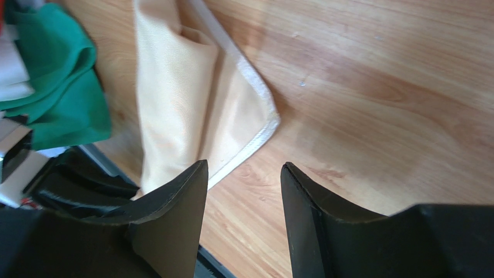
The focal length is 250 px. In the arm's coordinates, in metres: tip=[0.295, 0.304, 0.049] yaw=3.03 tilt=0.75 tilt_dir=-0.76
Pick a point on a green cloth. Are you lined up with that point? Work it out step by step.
Green cloth: pixel (52, 87)
Where the gripper would land, going straight down: (274, 143)
Gap right in the picture: about -0.274 m
Gap up in the picture: about 0.012 m
Picture right, in the arm's axes = (cos(yaw), sin(yaw)) = (cos(3.03), sin(3.03)) = (-0.994, 0.111)
Picture up, in the arm's axes = (-sin(yaw), cos(yaw)) = (-0.111, -0.994)
Move = gap right * picture right + gap up * picture up = -0.274 * (-0.994, 0.111) + 0.012 * (-0.111, -0.994) = (0.271, -0.042) m
Target = tip + move = (0.295, 0.304) + (0.271, -0.042) = (0.566, 0.262) m
Distance to move = sqrt(0.271^2 + (-0.042)^2) = 0.274 m
Lined up (within 0.02 m)? 0.274 >= 0.02, so no
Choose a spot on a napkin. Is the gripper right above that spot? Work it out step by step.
Napkin: pixel (174, 98)
Where the gripper would land, going straight down: (274, 143)
Gap right in the picture: about -0.057 m
Gap up in the picture: about 0.033 m
Picture right, in the arm's axes = (cos(yaw), sin(yaw)) = (cos(3.03), sin(3.03)) = (-0.994, 0.111)
Picture up, in the arm's axes = (-sin(yaw), cos(yaw)) = (-0.111, -0.994)
Move = gap right * picture right + gap up * picture up = -0.057 * (-0.994, 0.111) + 0.033 * (-0.111, -0.994) = (0.053, -0.039) m
Target = tip + move = (0.295, 0.304) + (0.053, -0.039) = (0.348, 0.265) m
Distance to move = sqrt(0.053^2 + (-0.039)^2) = 0.066 m
Lined up (within 0.02 m)? 0.066 >= 0.02, so no
